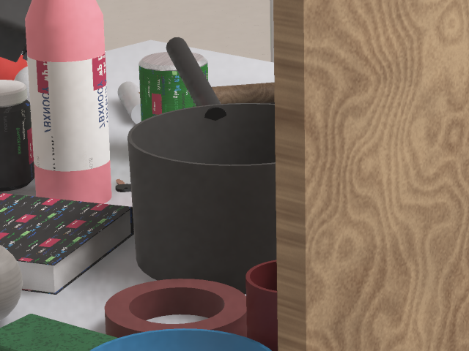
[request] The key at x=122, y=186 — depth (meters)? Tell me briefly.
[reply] The depth is 1.60 m.
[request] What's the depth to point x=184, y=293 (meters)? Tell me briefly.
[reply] I'd estimate 1.27 m.
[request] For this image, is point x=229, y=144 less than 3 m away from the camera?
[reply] yes
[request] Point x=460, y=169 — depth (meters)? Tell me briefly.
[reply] I'd say 0.91 m.
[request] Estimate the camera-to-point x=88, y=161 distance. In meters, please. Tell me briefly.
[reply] Looks like 1.53 m.
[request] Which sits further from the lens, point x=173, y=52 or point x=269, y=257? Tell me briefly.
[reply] That would be point x=173, y=52.
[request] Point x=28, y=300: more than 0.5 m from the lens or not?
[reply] yes
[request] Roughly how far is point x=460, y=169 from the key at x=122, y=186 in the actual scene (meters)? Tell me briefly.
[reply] Approximately 0.72 m.
